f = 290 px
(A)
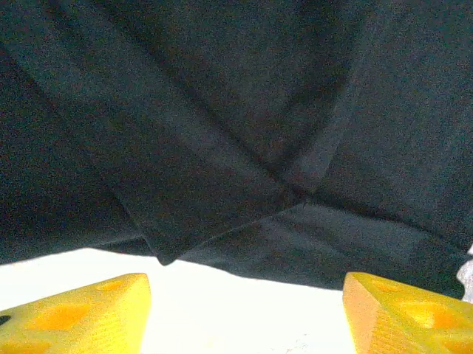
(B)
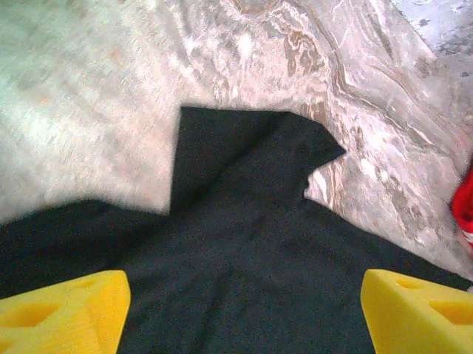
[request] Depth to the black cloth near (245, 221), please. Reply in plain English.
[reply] Its depth is about 11.1 in.
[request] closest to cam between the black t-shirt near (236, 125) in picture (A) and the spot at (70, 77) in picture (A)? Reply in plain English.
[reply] That's the spot at (70, 77) in picture (A).
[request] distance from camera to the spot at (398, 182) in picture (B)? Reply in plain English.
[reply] Somewhere near 15.6 in.
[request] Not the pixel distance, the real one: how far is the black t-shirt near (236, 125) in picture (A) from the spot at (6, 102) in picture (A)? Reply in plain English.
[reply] Roughly 5.0 in.
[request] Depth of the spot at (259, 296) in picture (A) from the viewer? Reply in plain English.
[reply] Maybe 11.1 in.
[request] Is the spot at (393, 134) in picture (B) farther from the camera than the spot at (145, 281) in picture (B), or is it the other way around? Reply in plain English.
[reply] The more distant is the spot at (393, 134) in picture (B).
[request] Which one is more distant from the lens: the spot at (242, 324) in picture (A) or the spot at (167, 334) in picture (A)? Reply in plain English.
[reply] It's the spot at (242, 324) in picture (A).
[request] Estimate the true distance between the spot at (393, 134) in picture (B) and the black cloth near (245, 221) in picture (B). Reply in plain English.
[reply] About 9.6 in, straight-line.
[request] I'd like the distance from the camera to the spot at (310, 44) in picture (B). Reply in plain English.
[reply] Roughly 12.2 in.
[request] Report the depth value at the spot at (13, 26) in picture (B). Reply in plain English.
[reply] Maybe 7.9 in.
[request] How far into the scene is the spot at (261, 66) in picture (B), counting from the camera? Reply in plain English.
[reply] It's 11.3 in away.
